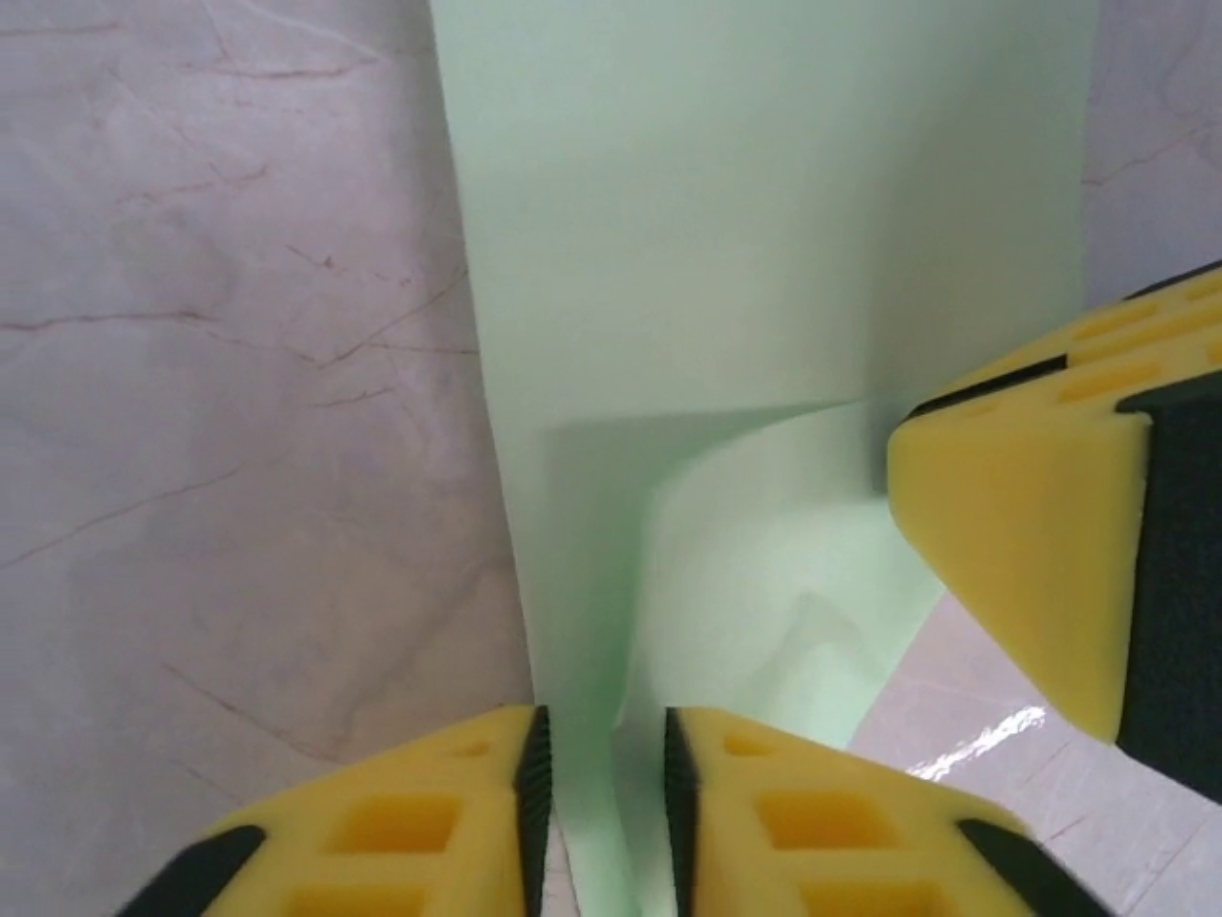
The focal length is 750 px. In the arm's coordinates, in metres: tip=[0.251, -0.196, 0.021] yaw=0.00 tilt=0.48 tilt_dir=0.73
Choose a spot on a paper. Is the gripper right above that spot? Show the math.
Paper: pixel (757, 214)
Where the gripper would land: (589, 723)
Error right in the image ≈ 0.023 m
Error up in the image ≈ 0.065 m
Image right, in the arm's axes = (cos(yaw), sin(yaw)) = (cos(0.00), sin(0.00)) = (1.000, 0.000)
Image up, in the arm's axes = (-sin(yaw), cos(yaw)) = (0.000, 1.000)
Move = error right × image right + error up × image up = 0.023 × (1.000, 0.000) + 0.065 × (0.000, 1.000) = (0.023, 0.065) m
Target = tip + move = (0.251, -0.196) + (0.023, 0.065) = (0.274, -0.131) m
Distance to move = √(0.023² + 0.065²) = 0.069 m
Lined up (within 0.02 m)? 0.069 ≥ 0.02, so no
